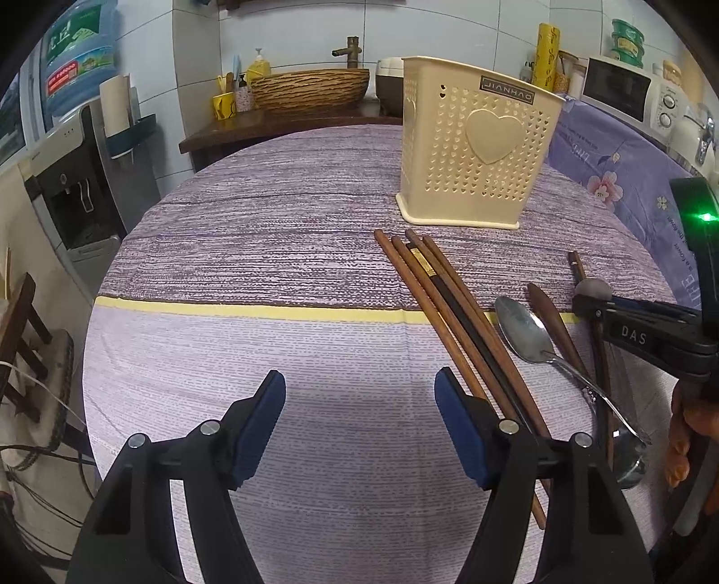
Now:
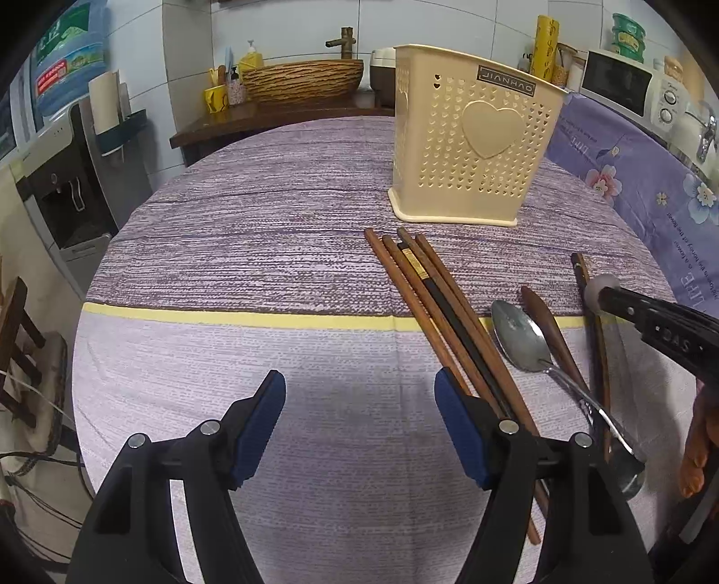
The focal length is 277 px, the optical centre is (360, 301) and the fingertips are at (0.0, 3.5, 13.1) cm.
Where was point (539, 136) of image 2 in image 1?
[538, 142]
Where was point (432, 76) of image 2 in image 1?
[438, 86]
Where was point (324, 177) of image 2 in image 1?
[334, 182]
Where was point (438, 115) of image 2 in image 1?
[444, 123]
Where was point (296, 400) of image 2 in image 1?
[311, 386]
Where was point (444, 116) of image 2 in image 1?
[449, 124]
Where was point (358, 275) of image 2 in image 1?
[369, 272]
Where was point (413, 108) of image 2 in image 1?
[420, 117]
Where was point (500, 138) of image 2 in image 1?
[502, 144]
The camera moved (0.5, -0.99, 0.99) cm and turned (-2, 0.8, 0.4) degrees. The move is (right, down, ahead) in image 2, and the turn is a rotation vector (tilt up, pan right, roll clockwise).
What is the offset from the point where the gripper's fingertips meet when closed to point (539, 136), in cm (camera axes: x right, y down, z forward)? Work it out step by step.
In image 1: (538, 142)
Lens distortion: too large to triangulate
Estimated depth ~ 16.5 cm
Right of the camera ~ 15.1 cm
Down from the camera ~ -14.0 cm
Offset = (right, down, depth) - fingertips = (15.1, -14.0, 16.5) - (0.0, 3.5, 13.1) = (15.1, -17.5, 3.4) cm
Between the fingers? no
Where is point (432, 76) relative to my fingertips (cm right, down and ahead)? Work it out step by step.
In image 1: (438, 86)
Lens distortion: too large to triangulate
Estimated depth ~ 13.4 cm
Right of the camera ~ 4.8 cm
Down from the camera ~ -15.1 cm
Offset = (right, down, depth) - fingertips = (4.8, -15.1, 13.4) - (0.0, 3.5, 13.1) = (4.8, -18.6, 0.3) cm
Between the fingers? no
